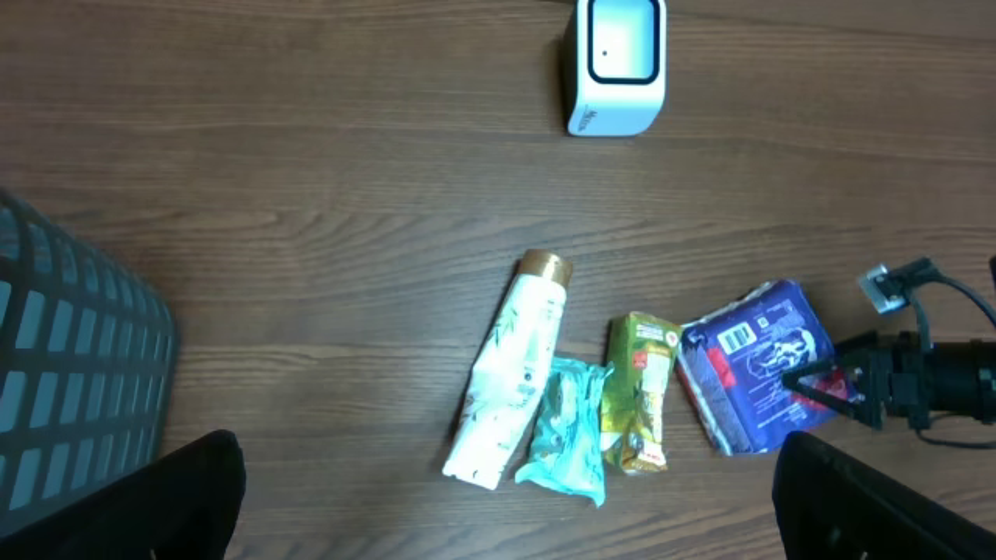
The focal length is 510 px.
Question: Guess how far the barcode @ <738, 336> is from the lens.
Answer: 45.1 centimetres

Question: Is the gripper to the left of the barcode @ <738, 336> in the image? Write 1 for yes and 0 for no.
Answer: 1

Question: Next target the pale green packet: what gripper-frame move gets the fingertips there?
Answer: right: 5.4 centimetres, down: 25.6 centimetres, forward: 24.1 centimetres

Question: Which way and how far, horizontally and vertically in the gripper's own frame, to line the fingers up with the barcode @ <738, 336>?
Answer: right: 21.2 centimetres, down: 17.1 centimetres

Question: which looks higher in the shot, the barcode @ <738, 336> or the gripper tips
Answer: the barcode @ <738, 336>

